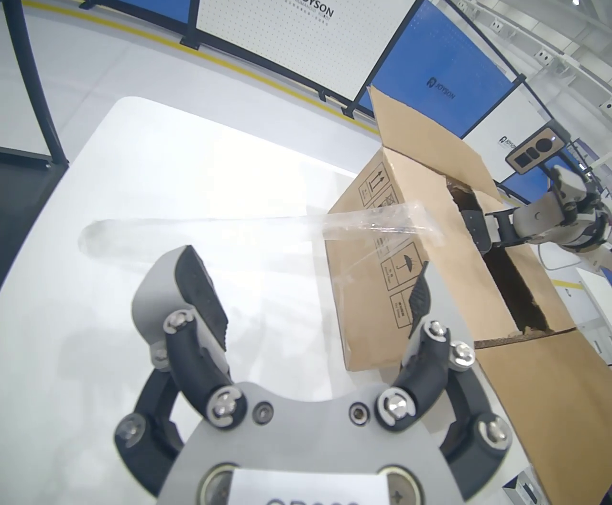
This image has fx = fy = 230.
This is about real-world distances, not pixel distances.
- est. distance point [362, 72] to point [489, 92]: 1.424 metres
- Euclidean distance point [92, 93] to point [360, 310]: 1.674 metres
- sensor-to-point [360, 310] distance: 0.277 metres
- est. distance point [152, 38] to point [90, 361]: 2.329 metres
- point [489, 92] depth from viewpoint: 2.249 metres
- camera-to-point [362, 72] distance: 2.051 metres
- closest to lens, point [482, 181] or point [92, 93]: point [482, 181]
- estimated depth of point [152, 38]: 1.512 metres
